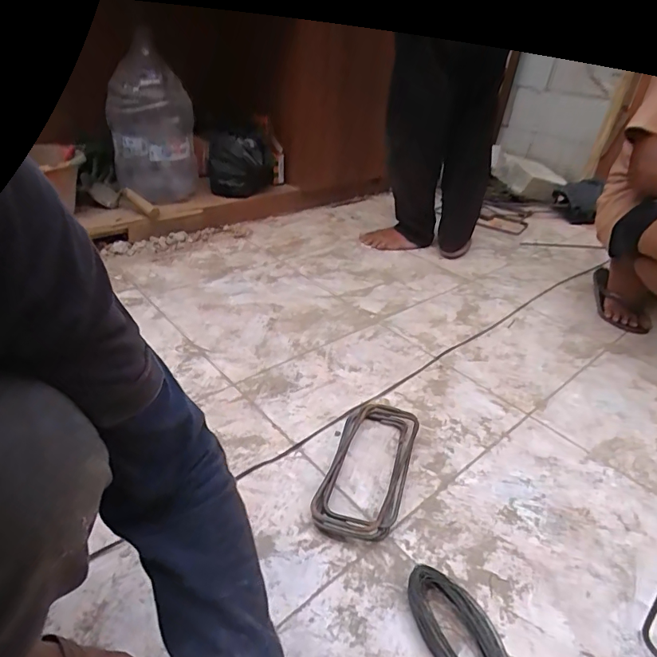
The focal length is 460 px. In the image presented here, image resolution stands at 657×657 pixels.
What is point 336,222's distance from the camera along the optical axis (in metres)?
1.801

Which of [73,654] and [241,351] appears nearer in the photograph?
[73,654]

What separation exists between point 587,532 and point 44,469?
28.66 inches

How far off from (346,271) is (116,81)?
86.0cm

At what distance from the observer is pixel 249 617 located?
0.308m

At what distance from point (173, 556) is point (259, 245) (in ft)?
4.223

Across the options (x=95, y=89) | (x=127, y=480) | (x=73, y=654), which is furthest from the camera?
(x=95, y=89)

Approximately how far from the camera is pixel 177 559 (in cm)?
31.2

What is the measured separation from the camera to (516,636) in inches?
21.69

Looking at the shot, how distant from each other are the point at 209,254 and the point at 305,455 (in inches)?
33.40

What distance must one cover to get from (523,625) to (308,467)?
1.149 feet

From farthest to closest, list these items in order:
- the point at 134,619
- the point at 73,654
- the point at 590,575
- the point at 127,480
the point at 590,575 → the point at 134,619 → the point at 73,654 → the point at 127,480

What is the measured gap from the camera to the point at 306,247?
1501 millimetres

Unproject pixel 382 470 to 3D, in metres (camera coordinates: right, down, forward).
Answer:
(0.087, 0.229, 0.743)

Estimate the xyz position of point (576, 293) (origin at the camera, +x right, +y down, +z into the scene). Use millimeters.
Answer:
(731, -105, 1357)

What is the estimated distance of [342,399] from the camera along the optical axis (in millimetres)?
877

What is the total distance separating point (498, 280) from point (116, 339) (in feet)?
4.299

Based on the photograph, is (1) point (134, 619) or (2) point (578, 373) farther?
(2) point (578, 373)

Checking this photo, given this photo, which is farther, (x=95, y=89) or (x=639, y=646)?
(x=95, y=89)

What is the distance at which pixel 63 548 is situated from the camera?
0.815ft

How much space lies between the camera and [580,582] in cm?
60.9

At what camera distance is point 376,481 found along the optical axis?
0.721 metres

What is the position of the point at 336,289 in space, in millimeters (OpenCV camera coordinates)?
(23, -108, 1260)
